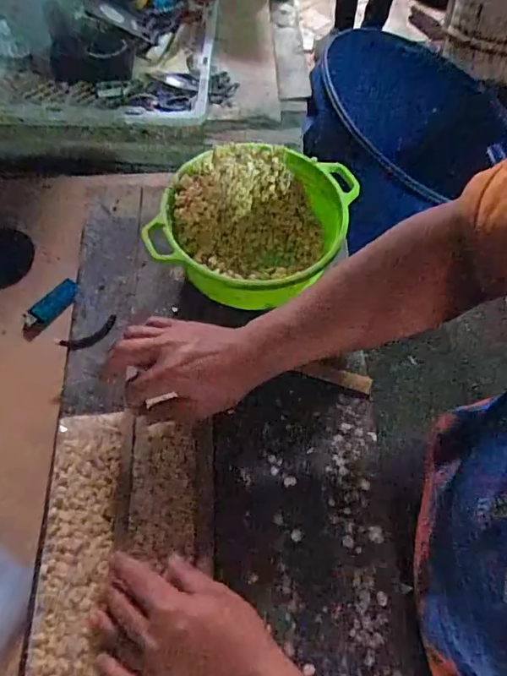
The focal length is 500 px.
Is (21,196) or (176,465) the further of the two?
(21,196)

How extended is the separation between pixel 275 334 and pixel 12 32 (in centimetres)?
70.5

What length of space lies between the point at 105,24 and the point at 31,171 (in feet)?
0.900

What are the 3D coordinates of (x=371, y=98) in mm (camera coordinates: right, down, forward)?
(327, -665, 1377)

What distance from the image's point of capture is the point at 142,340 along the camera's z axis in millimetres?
450

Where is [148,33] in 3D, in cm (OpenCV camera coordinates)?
(-18.0, -52.1, 84.8)

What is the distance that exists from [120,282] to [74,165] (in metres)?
0.291

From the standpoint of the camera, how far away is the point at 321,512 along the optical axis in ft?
1.632

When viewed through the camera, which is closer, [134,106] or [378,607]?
[378,607]

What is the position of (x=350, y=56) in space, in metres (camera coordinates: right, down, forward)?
(0.240, -0.700, 1.233)

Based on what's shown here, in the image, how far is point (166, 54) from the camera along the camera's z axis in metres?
0.857

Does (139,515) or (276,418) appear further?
(276,418)

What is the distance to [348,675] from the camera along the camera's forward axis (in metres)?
0.433

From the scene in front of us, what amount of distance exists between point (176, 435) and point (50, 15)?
0.703m

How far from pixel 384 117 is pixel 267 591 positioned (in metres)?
1.376

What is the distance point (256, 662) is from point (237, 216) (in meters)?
0.476

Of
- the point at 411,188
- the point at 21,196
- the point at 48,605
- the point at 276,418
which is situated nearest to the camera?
the point at 48,605

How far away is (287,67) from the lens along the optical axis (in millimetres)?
939

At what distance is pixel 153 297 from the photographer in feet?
2.041

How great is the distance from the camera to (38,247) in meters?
0.684

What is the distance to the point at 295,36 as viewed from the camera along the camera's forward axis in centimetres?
98.9

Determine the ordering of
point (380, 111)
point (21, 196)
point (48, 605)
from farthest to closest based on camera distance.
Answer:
point (380, 111), point (21, 196), point (48, 605)

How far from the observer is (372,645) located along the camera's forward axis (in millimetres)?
444
